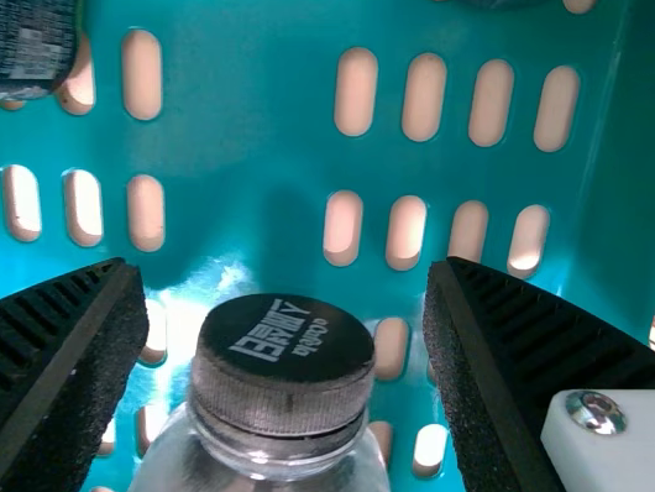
camera to the spot at (287, 345) distance pls
Roughly is fine. 4 in.
Measure the straight-line distance from the spot at (287, 345) to the spot at (118, 472). Roughly is fine. 4 in.
In this image, which is closer: the spot at (333, 168) or the spot at (118, 472)? The spot at (333, 168).
